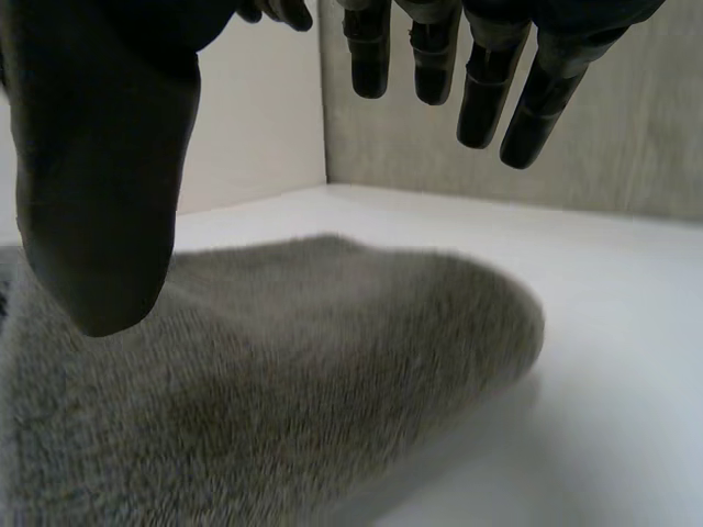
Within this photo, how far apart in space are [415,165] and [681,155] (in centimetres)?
39.4

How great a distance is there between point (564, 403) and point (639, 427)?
0.033 meters

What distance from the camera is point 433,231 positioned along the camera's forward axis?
542mm

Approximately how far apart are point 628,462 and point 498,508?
2.60 inches

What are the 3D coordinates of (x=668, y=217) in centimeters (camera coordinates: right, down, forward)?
(41.4, -5.4, 55.2)

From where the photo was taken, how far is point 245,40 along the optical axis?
733mm

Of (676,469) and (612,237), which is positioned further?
(612,237)

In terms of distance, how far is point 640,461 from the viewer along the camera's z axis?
0.596ft

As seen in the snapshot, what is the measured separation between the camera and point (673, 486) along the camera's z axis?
168 millimetres

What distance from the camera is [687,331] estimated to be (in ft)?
0.957

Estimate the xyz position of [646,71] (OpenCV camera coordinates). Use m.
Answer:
(0.369, -0.232, 0.529)

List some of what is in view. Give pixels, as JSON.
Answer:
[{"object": "towel", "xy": [276, 363]}]

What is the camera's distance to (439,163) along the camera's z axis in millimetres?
759

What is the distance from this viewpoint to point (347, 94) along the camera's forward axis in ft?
2.819

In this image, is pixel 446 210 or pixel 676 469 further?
pixel 446 210

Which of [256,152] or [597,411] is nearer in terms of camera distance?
[597,411]

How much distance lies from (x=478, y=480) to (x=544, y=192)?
0.568 m

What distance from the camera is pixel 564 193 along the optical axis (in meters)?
0.631
